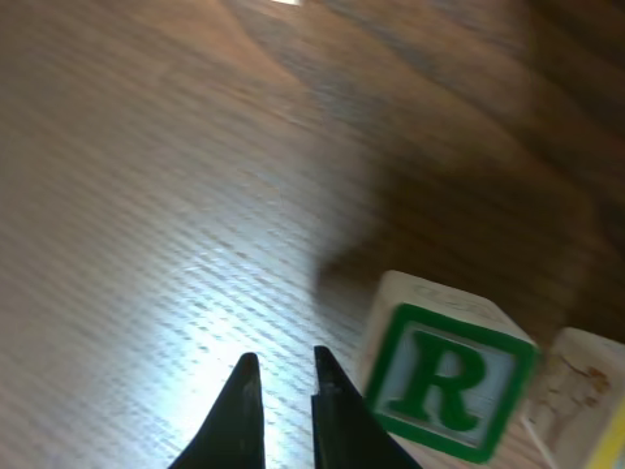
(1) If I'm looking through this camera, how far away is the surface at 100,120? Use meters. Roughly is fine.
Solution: 0.12 m, roughly.
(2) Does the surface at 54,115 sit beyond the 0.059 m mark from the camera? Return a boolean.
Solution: True
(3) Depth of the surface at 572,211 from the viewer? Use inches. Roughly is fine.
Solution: About 4 in from the camera.
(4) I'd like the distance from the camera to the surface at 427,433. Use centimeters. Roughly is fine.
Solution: Close to 9 cm.
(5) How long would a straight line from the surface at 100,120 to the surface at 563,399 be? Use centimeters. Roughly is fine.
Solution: Just about 14 cm.
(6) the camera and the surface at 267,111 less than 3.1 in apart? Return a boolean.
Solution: False
